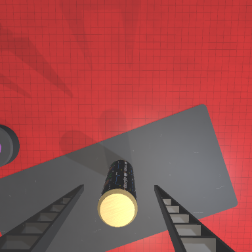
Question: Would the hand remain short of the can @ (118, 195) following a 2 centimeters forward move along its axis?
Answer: yes

